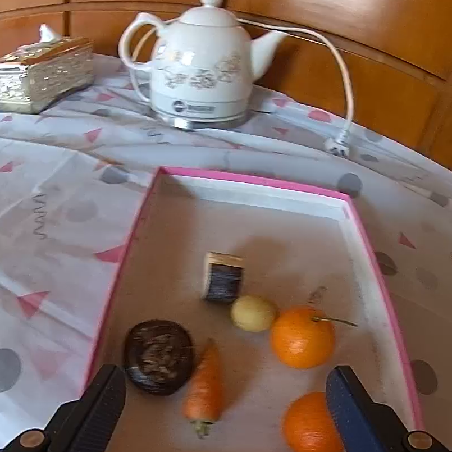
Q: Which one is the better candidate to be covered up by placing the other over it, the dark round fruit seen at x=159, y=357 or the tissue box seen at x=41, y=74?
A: the dark round fruit
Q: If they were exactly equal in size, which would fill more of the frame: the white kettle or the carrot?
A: the carrot
